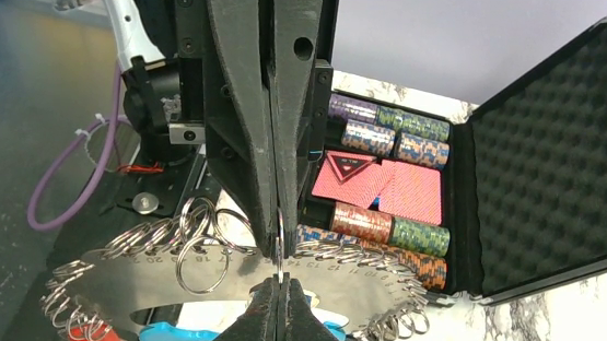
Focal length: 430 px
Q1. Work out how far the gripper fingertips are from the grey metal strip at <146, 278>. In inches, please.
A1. The gap between the jaw tips and the grey metal strip at <146, 278> is about 2.2 inches.

